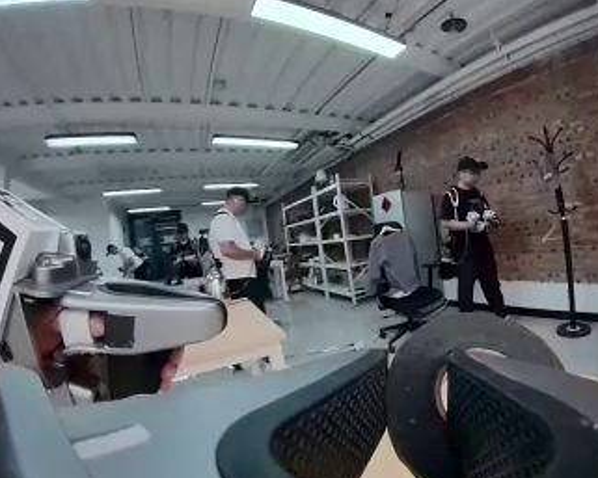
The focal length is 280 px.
1. Can you tell me which is farther away, the spot at pixel 345,222 or the spot at pixel 287,12?
The spot at pixel 345,222 sits farther back.
2. The spot at pixel 587,354 — depth? (in meters)
That's 1.20 meters.
3. The spot at pixel 582,2 is it farther from camera than the spot at pixel 339,99?
no
4. I need to know if the spot at pixel 434,233 is closer than 2 meters to the camera.
no
5. What's the camera's distance to the spot at pixel 418,160? (in meters)
It's 3.38 meters away.
